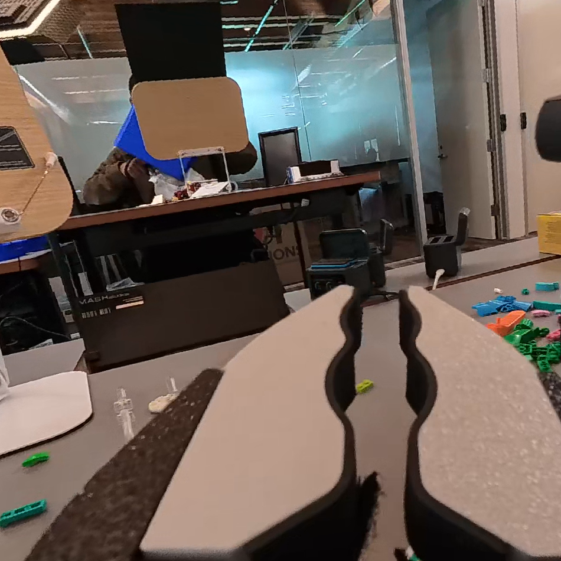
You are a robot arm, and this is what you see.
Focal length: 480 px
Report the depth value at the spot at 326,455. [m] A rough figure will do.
~0.07 m
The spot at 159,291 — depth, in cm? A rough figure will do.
~67 cm
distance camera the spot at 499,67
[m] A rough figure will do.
~4.28 m
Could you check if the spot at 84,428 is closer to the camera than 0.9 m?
yes
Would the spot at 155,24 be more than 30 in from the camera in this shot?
yes
